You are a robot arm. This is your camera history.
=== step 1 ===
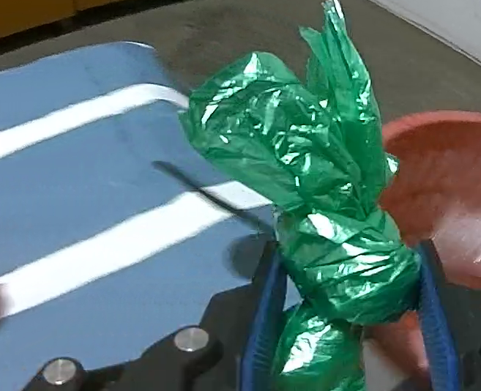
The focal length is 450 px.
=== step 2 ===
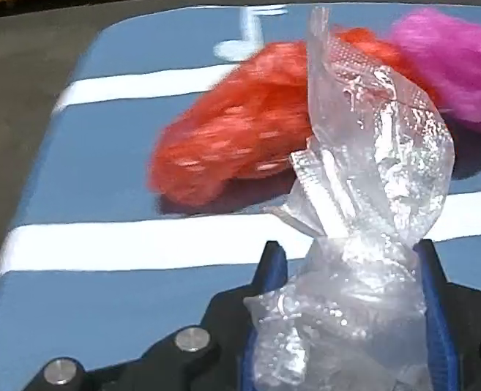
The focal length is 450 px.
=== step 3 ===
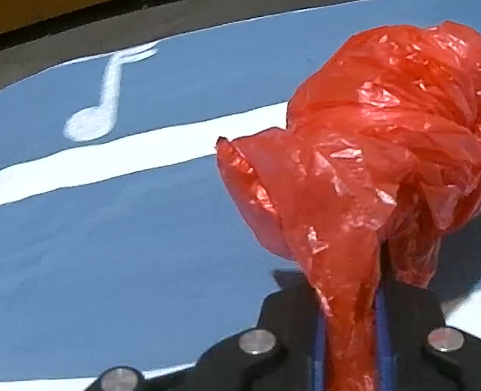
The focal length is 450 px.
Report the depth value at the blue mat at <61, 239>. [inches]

It's roughly 8.2 inches from the lens.

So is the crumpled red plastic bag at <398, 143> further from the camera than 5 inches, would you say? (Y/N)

N

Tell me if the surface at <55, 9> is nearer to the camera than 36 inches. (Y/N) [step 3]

N

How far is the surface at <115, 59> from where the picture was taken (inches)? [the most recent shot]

Somewhere near 11.8 inches.

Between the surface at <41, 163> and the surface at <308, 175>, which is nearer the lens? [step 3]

I'd say the surface at <308, 175>.

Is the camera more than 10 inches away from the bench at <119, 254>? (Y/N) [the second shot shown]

N

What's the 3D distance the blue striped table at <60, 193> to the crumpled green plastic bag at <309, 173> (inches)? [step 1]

8.5 inches or so.

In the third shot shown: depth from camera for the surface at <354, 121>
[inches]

3.8 inches or so.

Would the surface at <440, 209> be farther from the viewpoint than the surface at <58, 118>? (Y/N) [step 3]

N

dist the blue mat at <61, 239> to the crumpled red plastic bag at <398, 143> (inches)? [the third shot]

About 6.8 inches.

